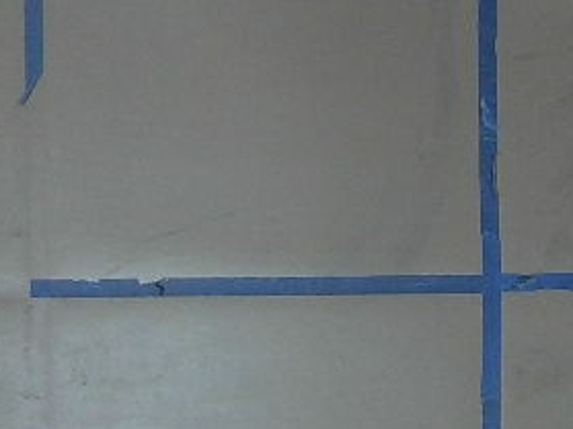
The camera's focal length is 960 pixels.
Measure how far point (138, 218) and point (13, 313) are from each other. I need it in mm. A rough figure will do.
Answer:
87 millimetres
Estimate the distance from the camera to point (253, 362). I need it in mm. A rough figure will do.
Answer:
524 millimetres
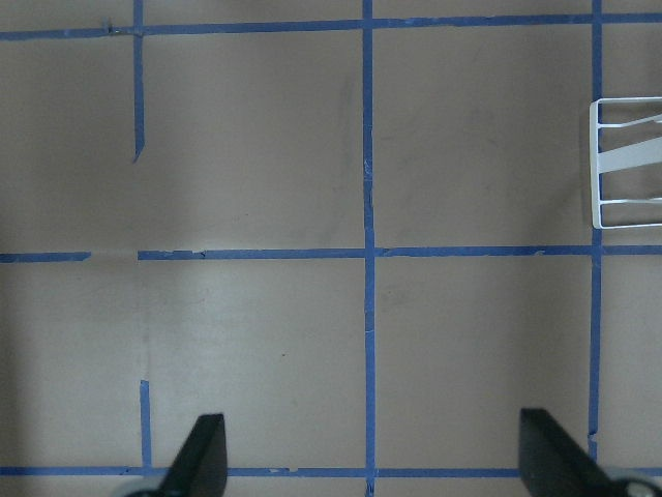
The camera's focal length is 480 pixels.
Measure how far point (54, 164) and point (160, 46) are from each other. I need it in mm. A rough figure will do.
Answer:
172 millimetres
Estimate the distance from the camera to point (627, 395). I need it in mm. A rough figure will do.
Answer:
513 millimetres
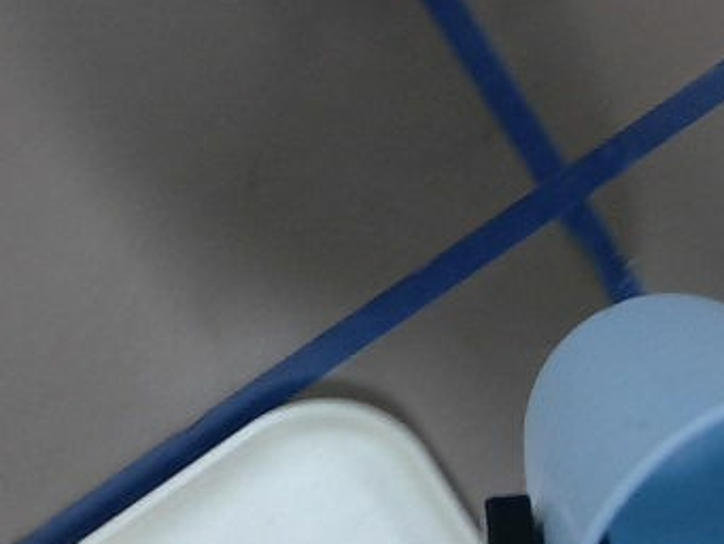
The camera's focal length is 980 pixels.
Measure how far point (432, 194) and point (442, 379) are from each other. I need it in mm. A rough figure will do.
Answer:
53 millimetres
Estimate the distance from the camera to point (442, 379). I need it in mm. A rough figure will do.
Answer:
282 millimetres
